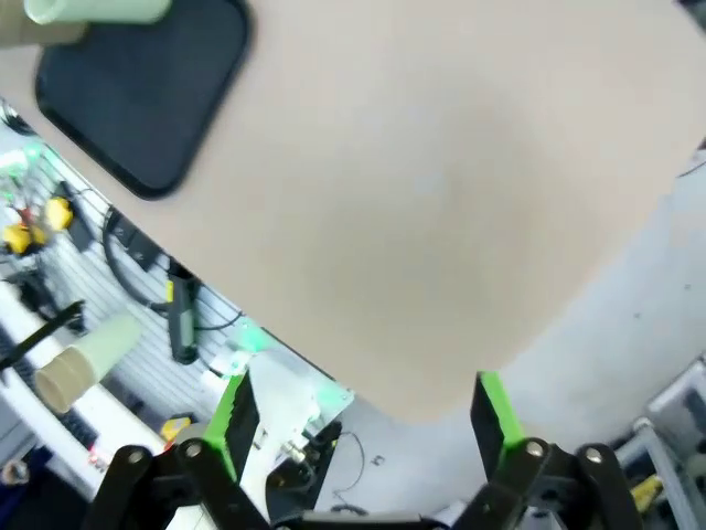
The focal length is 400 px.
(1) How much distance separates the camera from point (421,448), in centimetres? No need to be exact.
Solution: It's 131cm away.
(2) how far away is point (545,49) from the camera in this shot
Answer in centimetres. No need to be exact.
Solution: Roughly 30cm from the viewpoint.
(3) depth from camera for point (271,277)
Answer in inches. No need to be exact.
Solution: Somewhere near 18in.
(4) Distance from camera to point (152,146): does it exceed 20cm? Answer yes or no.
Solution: yes
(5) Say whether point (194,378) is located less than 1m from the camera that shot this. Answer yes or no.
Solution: yes
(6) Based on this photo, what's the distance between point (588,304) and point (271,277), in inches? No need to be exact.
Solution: Around 42in, point to point.
